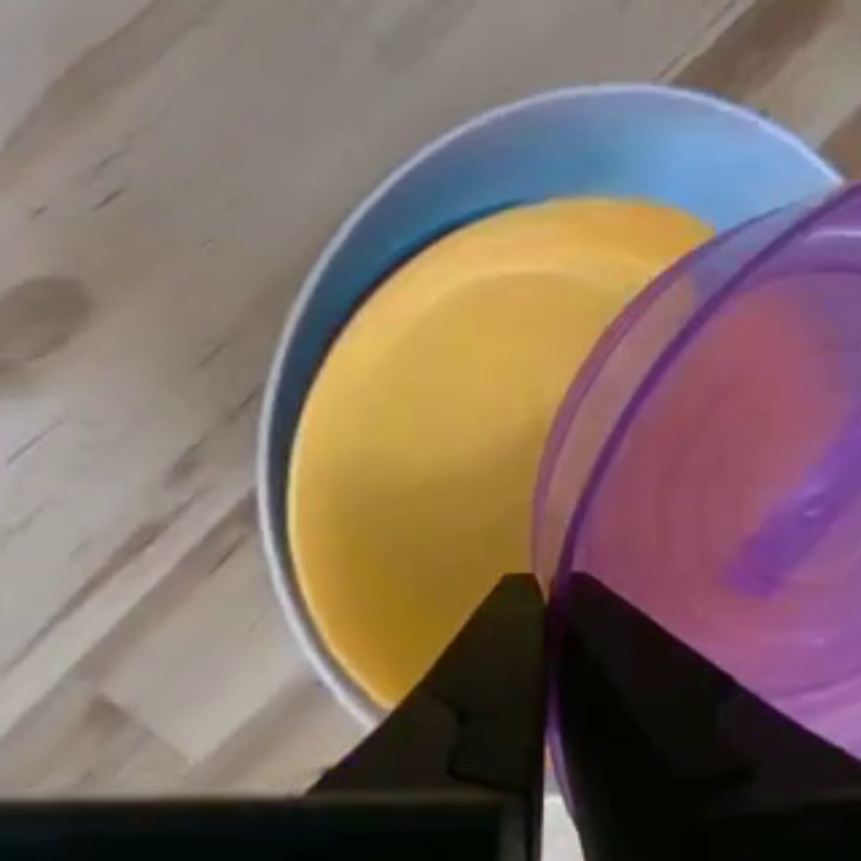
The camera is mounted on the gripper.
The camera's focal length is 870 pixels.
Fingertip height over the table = 5.4 inches
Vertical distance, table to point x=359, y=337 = 2.5 inches
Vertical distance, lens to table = 9.2 inches
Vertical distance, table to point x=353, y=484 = 2.5 inches
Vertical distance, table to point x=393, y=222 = 2.2 inches
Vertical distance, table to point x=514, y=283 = 2.3 inches
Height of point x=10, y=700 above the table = 0.0 inches
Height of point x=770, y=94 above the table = 0.0 inches
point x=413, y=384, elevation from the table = 2.3 inches
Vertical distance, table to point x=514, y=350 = 2.1 inches
